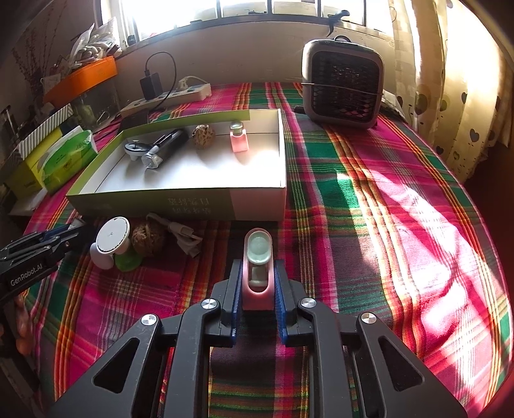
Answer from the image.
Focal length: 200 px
**How wide is the pink clip located at (261, 298), so I know how far to open the claw (millimetres)?**
17

**Checking: how far is the plaid cloth located at (381, 231) from the small heater located at (343, 74) (millimetres)?**
206

**whats closer to the camera the plaid cloth or the small heater**
plaid cloth

**What's the depth of the pink clip located at (261, 298) in this frame (millimetres)?**
96

